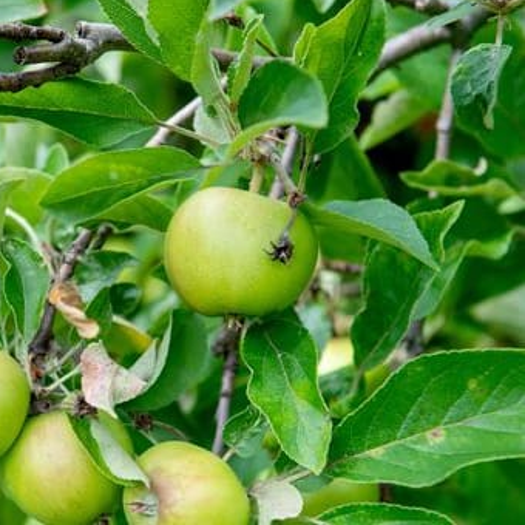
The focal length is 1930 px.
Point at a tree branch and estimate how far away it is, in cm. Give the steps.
Position in the image: (50, 309)
Edge pixels: (31, 374), (82, 230)
Span in pixels = √((82 - 31)² + (374 - 230)²) = 153 px
True span ≈ 6.3 cm
Depth = focal length × true span / span in pixels = 1930 × 6.3 / 153 = 79.5 cm
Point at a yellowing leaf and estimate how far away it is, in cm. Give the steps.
Position in the image: (73, 309)
Edge pixels: (54, 284), (94, 337)
Span in pixels = √((94 - 54)² + (337 - 284)²) = 66 px
True span ≈ 2.5 cm
Depth = focal length × true span / span in pixels = 1930 × 2.5 / 66 = 73.1 cm
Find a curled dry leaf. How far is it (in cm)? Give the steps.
Position in the image: (107, 380)
Edge pixels: (82, 352), (127, 400)
Span in pixels = √((127 - 82)² + (400 - 352)²) = 66 px
True span ≈ 2.5 cm
Depth = focal length × true span / span in pixels = 1930 × 2.5 / 66 = 73.1 cm
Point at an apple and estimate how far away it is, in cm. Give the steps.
Position in the image: (238, 254)
Edge pixels: (165, 243), (315, 264)
Span in pixels = √((315 - 165)² + (264 - 243)²) = 151 px
True span ≈ 5.6 cm
Depth = focal length × true span / span in pixels = 1930 × 5.6 / 151 = 71.6 cm
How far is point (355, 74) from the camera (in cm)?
73.8
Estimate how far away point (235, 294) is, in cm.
70.9
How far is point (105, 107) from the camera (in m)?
0.76
